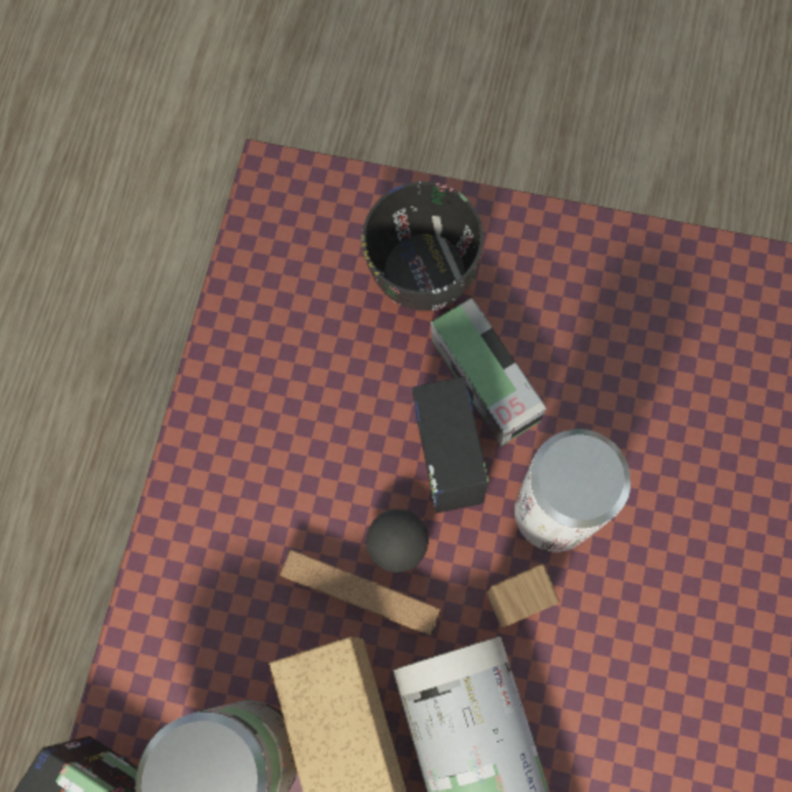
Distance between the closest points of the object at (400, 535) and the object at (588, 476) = 0.06 m
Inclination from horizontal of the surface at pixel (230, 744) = 0 degrees
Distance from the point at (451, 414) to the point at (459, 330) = 0.08 m
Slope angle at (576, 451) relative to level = 0 degrees
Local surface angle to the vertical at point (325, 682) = 90 degrees
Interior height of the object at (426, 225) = 0.06 m
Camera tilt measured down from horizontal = 75 degrees
